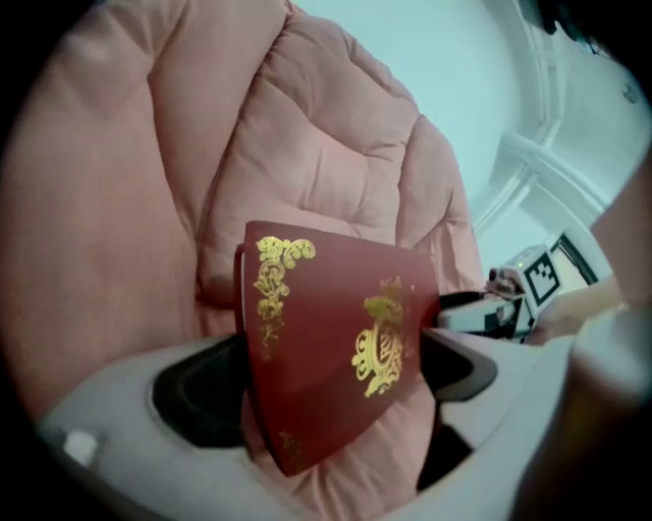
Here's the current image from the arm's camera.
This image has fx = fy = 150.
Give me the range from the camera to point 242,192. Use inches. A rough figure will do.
6 inches.

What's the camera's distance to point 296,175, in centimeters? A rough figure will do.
19 centimeters.

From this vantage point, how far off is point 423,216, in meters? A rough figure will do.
0.30 meters.

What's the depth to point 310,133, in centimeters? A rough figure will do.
19 centimeters.

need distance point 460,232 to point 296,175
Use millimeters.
342 millimeters.

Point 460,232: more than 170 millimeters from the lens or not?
Yep.

